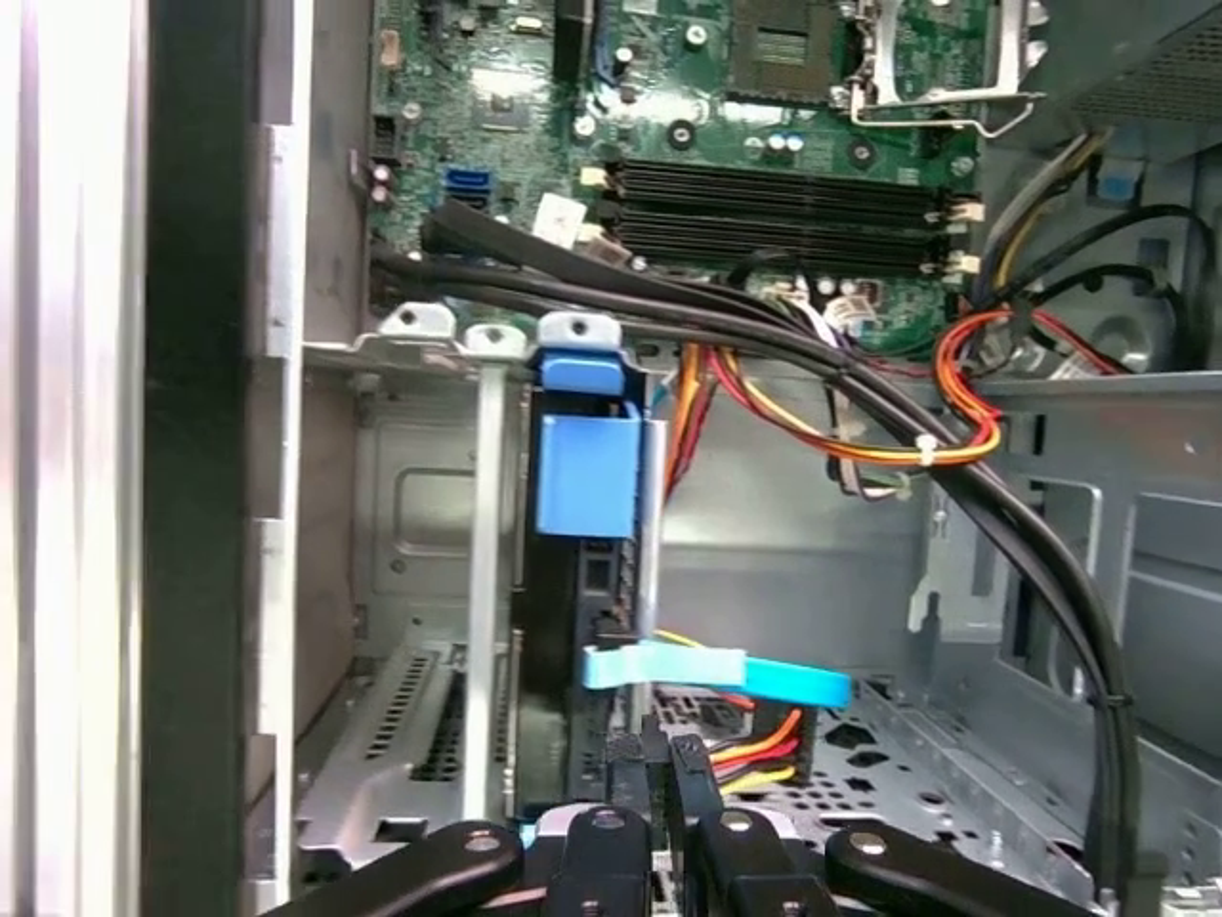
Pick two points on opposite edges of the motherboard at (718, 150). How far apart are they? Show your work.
True size ≈ 24.2 cm
Edge pixels: (371, 92), (968, 193)
Size in the image = sqrt((968 - 371)^2 + (193 - 92)^2) = 605 px
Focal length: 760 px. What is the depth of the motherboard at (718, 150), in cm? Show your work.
Distance = focal length * true size / size in the image = 760 * 24.2 / 605 = 30.4 cm
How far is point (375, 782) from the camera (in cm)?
19.8
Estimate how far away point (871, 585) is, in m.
0.340
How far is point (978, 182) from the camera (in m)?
0.313
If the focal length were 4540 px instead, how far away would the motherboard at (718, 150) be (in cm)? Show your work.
Distance = focal length * true size / size in the image = 4540 * 24.2 / 605 = 181.6 cm
